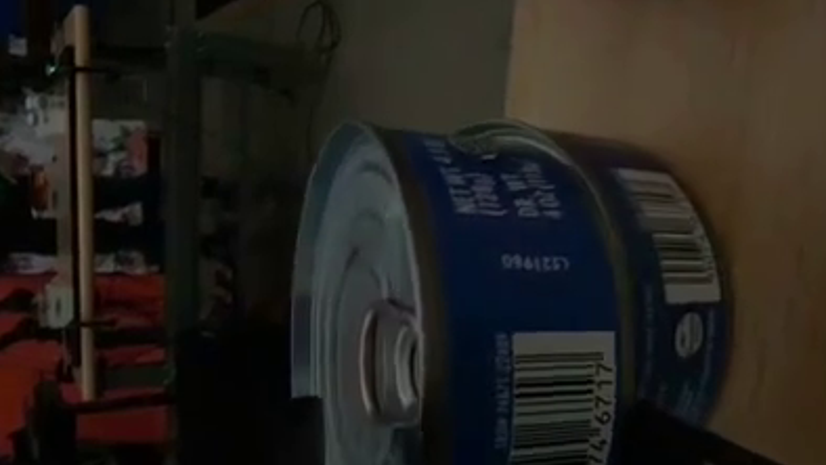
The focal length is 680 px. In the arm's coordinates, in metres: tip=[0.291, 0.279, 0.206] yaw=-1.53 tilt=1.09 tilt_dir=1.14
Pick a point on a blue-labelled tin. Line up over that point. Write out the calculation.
Blue-labelled tin: pixel (468, 357)
Spot straight below the gripper: (486, 429)
Gap right in the picture ≈ 0.008 m (measured in the arm's xy plane; from this camera angle, the point appears left of the landing spot)
Gap up in the picture ≈ 0.012 m
Picture right, in the arm's axes = (cos(yaw), sin(yaw)) = (cos(-1.53), sin(-1.53)) = (0.041, -0.999)
Picture up, in the arm's axes = (-sin(yaw), cos(yaw)) = (0.999, 0.041)
Move = gap right · picture right + gap up · picture up = 0.008 · (0.041, -0.999) + 0.012 · (0.999, 0.041) = (0.012, -0.008) m
New position = tip + move = (0.291, 0.279) + (0.012, -0.008) = (0.303, 0.271) m
Distance to move = √(0.012² + (-0.008)²) = 0.014 m
Already lined up (within 0.02 m)? 0.014 < 0.02, so yes
